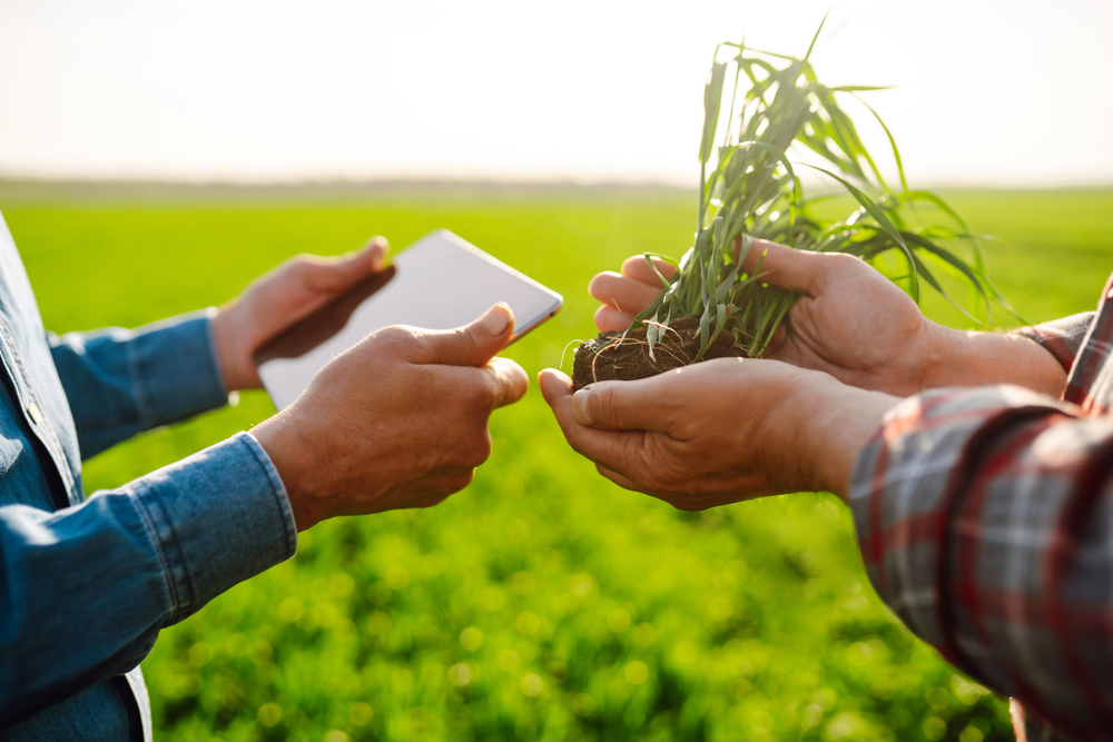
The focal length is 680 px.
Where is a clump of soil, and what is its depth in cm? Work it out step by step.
Position in the image: (637, 353)
Edges: (572, 366), (732, 337)
Apparent size = √((732 − 572)² + (366 − 337)²) = 163 px
True size ≈ 10.5 cm
Distance = focal length × true size ÷ apparent size = 680 × 10.5 ÷ 163 = 43.8 cm
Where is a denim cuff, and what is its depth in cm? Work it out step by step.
Position in the image: (217, 520)
Edges: (173, 620), (255, 439)
Apparent size = √((255 − 173)² + (620 − 439)²) = 199 px
True size ≈ 9.7 cm
Distance = focal length × true size ÷ apparent size = 680 × 9.7 ÷ 199 = 33.1 cm
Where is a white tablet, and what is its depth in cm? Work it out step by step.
Position in the image: (404, 298)
Edges: (255, 360), (518, 271)
Apparent size = √((518 − 255)² + (360 − 271)²) = 278 px
True size ≈ 22.6 cm
Distance = focal length × true size ÷ apparent size = 680 × 22.6 ÷ 278 = 55.3 cm
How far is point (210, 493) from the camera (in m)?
0.33
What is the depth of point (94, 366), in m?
0.52
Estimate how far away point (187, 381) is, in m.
0.57
